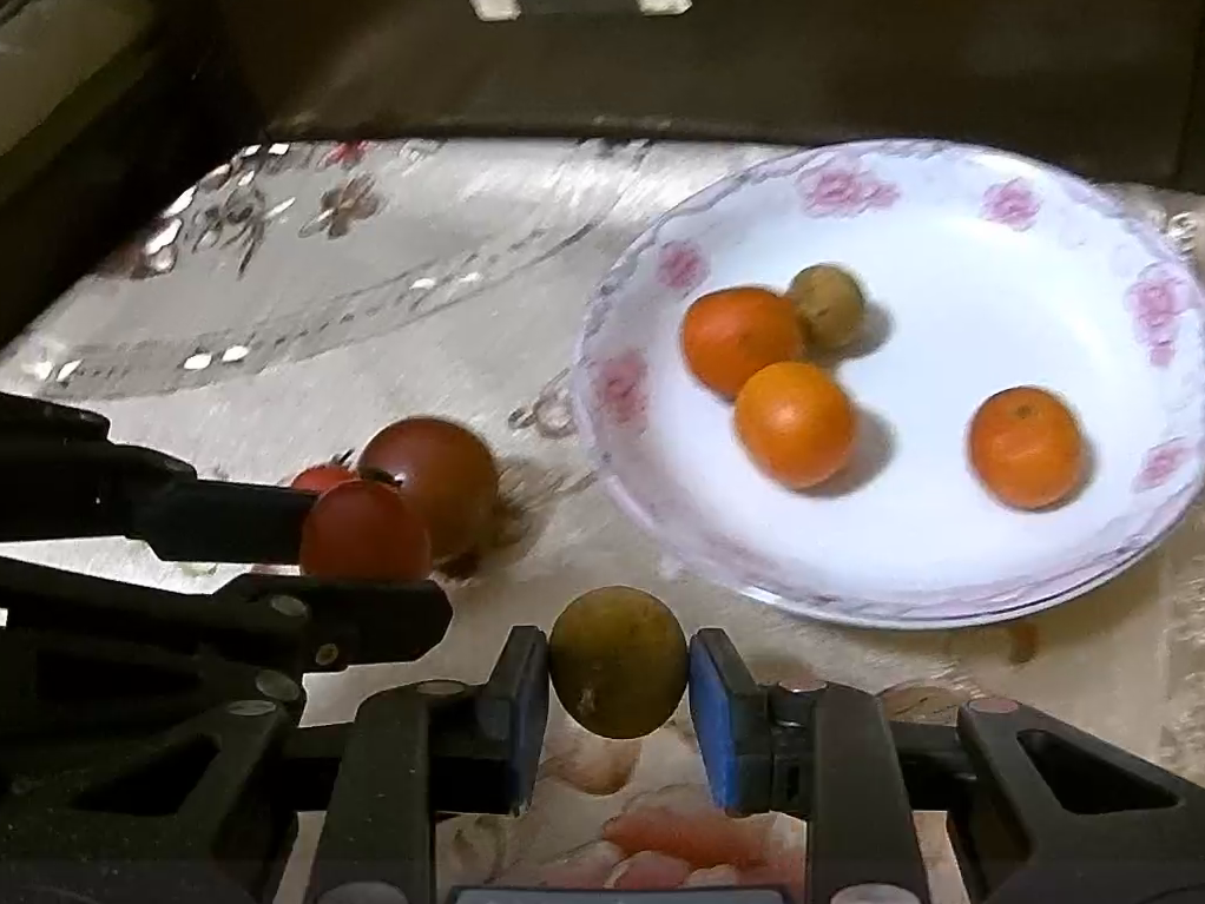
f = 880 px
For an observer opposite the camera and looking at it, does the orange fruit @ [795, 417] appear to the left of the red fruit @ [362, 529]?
Yes
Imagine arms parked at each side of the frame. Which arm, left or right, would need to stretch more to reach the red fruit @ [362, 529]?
Right
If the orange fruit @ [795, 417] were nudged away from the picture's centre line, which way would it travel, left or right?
Right
